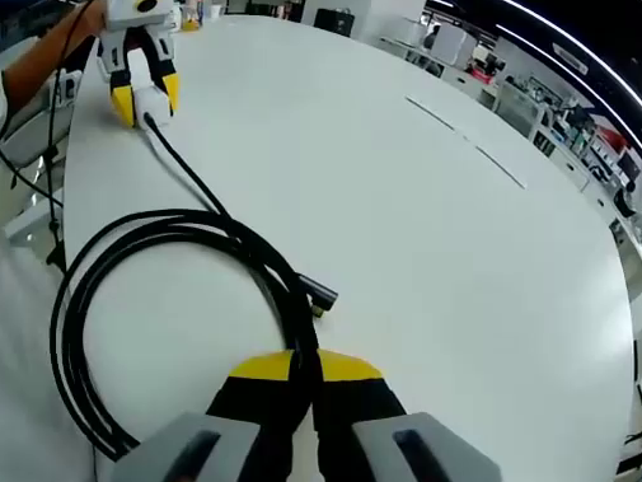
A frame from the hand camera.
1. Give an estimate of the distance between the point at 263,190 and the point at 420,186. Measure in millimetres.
163 millimetres
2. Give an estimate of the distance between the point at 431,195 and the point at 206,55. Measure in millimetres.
553 millimetres
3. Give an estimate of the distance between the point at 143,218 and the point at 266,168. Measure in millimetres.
112 millimetres
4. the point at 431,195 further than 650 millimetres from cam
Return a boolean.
false
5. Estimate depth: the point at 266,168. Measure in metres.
0.22 metres
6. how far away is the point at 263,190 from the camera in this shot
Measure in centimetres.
21 centimetres
